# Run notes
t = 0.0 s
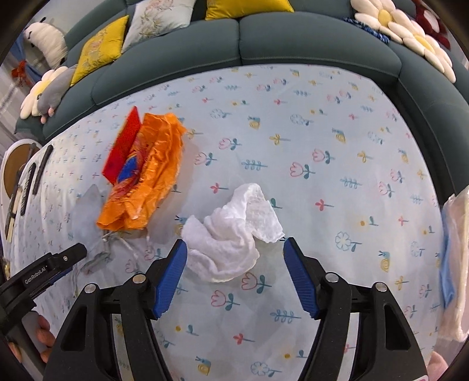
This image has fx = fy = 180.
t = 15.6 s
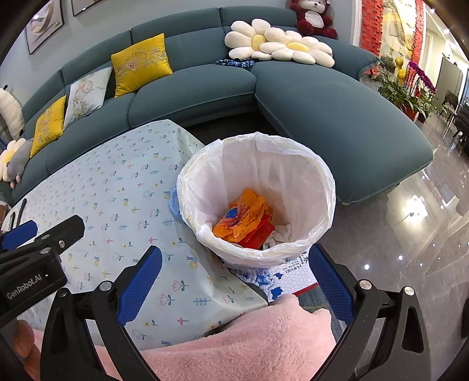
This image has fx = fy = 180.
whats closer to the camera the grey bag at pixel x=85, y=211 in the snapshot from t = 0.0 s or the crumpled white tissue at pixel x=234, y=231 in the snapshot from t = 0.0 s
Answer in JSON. {"value": "crumpled white tissue"}
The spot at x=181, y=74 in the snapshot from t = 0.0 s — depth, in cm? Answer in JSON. {"value_cm": 53.5}
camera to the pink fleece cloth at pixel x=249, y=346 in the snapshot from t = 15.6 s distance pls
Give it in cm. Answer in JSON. {"value_cm": 13.1}
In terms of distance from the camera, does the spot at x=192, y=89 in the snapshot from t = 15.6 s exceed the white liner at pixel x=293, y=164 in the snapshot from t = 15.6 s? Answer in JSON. {"value": true}
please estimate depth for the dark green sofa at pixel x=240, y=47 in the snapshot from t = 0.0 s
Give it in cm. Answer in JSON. {"value_cm": 46.6}
